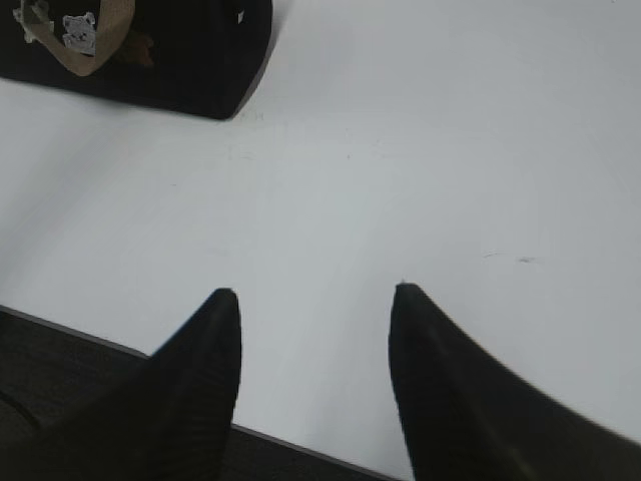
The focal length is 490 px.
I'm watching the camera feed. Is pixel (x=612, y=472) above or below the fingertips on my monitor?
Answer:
Below
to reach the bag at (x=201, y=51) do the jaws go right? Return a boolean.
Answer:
False
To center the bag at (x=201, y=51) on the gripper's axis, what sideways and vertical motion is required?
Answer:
Left 8.8 cm; up 3.4 cm
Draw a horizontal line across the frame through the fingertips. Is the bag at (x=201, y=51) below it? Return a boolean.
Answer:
False
